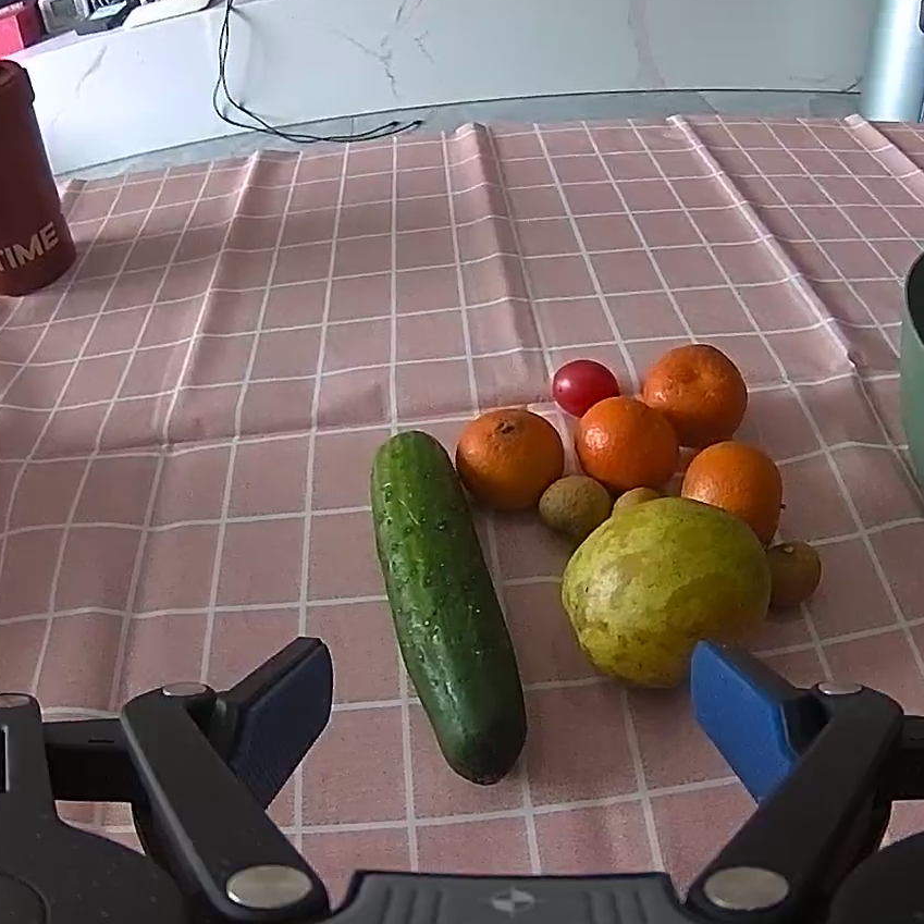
If a pointer landed on the cucumber when it was meant for the yellow-green pear-like fruit near <665, 590>, which direction would correct it, right or left? right
If a tool sweeps the cucumber leftward in the camera image, does the cucumber get closer to the yellow-green pear-like fruit near <665, 590>? no
